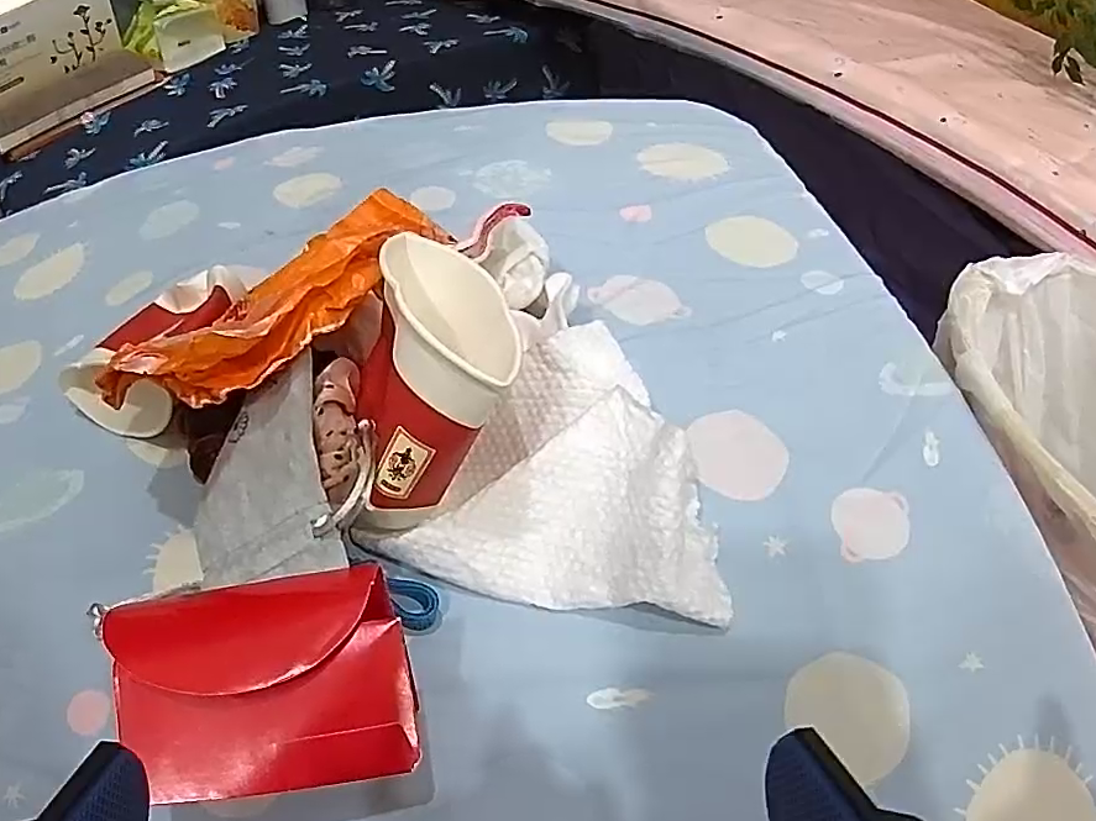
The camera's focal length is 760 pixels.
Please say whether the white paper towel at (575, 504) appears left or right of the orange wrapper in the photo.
right

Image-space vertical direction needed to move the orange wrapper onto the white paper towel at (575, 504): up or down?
down

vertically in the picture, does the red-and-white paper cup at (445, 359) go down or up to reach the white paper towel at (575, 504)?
down

